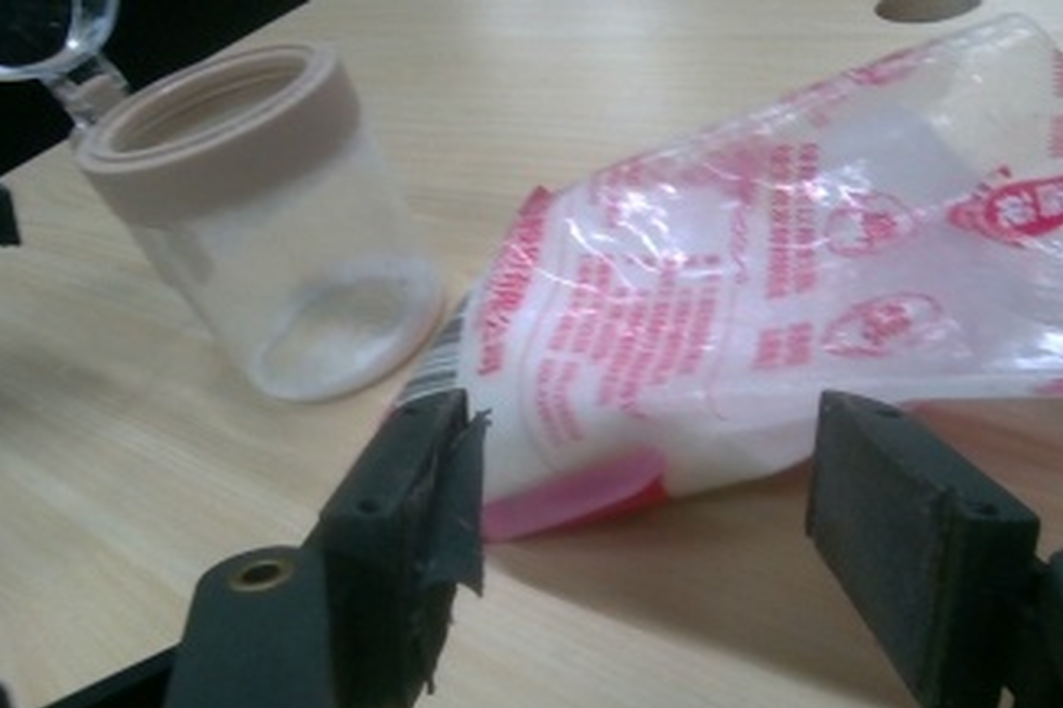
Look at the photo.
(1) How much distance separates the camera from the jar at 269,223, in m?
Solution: 0.198 meters.
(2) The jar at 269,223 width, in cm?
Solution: 7.4 centimeters.
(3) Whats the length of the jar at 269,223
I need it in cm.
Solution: 11.5 centimeters.
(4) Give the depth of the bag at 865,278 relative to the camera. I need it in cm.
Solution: 14.4 centimeters.
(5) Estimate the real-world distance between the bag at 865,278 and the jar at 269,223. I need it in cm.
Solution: 15.7 centimeters.
